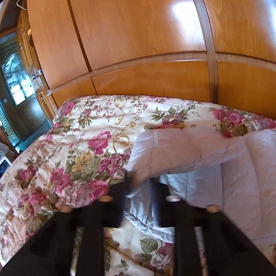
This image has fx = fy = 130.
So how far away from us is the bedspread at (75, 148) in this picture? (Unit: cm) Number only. 28.2
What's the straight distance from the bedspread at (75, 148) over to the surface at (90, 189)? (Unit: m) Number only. 0.128
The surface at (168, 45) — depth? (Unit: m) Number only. 0.252
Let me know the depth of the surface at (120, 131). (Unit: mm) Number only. 283
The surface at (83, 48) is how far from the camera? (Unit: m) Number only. 0.346
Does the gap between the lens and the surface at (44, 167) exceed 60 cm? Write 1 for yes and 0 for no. 0
